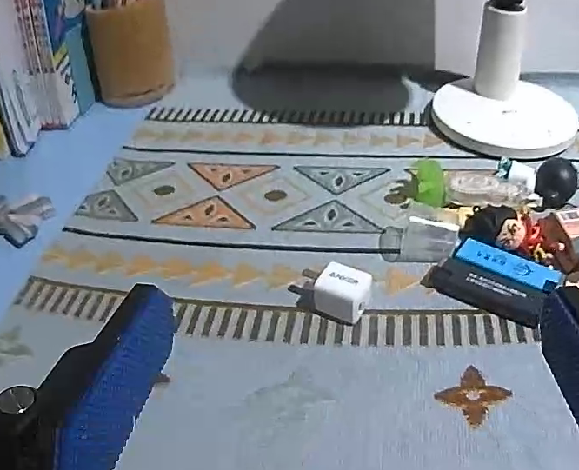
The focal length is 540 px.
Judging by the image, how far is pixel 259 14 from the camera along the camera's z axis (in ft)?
1.90

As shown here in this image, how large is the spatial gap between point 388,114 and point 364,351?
11.88 inches

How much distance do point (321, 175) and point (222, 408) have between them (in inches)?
9.35

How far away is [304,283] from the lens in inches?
14.42

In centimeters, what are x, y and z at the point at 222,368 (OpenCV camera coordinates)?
(-4.1, 8.1, 31.5)

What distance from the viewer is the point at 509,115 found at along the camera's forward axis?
19.43 inches

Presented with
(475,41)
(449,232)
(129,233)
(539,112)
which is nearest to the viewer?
(449,232)

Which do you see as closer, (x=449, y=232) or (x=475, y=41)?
(x=449, y=232)

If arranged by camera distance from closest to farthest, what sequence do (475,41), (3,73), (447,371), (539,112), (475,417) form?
(475,417) → (447,371) → (3,73) → (539,112) → (475,41)

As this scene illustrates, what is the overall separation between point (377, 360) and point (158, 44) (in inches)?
16.99

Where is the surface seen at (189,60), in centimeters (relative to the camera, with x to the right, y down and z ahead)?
(-12.7, -21.1, 62.9)

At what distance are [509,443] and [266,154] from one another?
33.3 centimetres

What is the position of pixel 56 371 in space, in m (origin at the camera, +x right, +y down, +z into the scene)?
(-0.042, 0.026, 0.088)

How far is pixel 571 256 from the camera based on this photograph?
0.34 m

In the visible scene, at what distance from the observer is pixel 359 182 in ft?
1.49

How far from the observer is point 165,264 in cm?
38.8

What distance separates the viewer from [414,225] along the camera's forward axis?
0.38 meters

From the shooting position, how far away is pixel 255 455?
0.27 m

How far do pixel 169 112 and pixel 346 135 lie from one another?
0.20 metres

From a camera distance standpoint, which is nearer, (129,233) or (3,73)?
(129,233)

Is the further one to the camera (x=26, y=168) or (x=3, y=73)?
(x=26, y=168)

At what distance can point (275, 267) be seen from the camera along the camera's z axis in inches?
14.94

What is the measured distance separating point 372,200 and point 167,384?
0.22m
